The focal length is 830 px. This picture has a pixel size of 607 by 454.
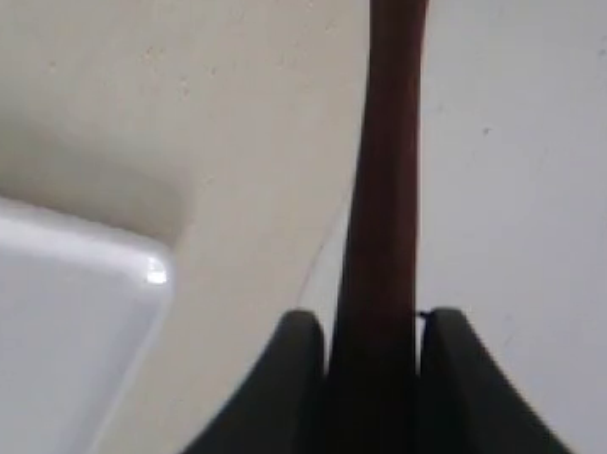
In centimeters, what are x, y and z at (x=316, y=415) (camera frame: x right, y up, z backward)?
(0.2, -2.1, -9.6)

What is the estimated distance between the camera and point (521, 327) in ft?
1.458

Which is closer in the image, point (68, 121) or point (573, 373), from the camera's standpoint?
point (68, 121)

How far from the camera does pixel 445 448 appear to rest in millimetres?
91

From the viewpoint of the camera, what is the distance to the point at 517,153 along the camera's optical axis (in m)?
0.451

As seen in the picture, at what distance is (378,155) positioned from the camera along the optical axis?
0.110m

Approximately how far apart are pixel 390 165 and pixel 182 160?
27.6 cm

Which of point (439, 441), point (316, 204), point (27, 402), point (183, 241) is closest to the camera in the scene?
point (439, 441)

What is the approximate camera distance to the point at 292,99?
42.2cm

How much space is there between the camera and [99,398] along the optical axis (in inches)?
15.62

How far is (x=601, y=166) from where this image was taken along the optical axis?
1.403ft

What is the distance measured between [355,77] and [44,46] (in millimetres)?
205

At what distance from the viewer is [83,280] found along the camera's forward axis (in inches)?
14.12

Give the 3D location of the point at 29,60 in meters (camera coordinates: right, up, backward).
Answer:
(-0.092, 0.057, -0.289)

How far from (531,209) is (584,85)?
2.86 inches

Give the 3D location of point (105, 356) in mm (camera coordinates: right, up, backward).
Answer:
(-87, -57, -391)

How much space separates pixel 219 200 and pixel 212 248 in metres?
0.027

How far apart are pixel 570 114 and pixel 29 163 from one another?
0.276m

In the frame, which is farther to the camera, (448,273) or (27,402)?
(448,273)

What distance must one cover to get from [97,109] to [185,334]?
15.5 cm

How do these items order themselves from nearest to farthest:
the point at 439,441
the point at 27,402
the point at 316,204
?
the point at 439,441, the point at 27,402, the point at 316,204

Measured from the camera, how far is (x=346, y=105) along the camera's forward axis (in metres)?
0.466

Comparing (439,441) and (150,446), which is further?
(150,446)
